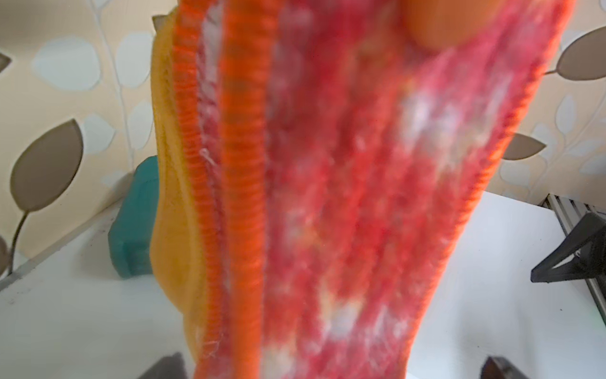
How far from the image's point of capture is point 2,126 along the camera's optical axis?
1.250 ft

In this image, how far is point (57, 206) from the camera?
45.4 centimetres

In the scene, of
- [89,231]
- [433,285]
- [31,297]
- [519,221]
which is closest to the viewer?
[433,285]

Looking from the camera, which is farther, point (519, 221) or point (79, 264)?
point (519, 221)

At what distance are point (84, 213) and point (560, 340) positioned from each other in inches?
25.93

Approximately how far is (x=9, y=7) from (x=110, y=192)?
0.241 m

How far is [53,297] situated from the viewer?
1.251 feet

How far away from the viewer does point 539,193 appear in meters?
0.647

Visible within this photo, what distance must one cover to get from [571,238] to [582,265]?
0.112 feet

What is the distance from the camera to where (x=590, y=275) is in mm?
285

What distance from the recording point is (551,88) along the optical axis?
0.552 m

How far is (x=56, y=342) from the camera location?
0.343 metres

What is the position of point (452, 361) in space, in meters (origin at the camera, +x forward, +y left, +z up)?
(0.341, -0.169, -0.181)

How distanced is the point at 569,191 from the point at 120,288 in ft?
2.682

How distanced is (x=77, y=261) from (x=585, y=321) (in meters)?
0.662

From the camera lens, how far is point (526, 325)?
37.9cm

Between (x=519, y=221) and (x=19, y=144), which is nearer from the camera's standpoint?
(x=19, y=144)

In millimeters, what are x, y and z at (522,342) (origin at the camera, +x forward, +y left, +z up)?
(362, -269, -175)

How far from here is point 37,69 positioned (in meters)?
0.394

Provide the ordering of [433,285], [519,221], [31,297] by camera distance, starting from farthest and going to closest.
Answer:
[519,221], [31,297], [433,285]

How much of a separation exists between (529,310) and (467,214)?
443 millimetres

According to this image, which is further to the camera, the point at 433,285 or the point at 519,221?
the point at 519,221

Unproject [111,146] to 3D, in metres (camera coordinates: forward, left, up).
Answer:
(0.506, 0.281, 0.059)
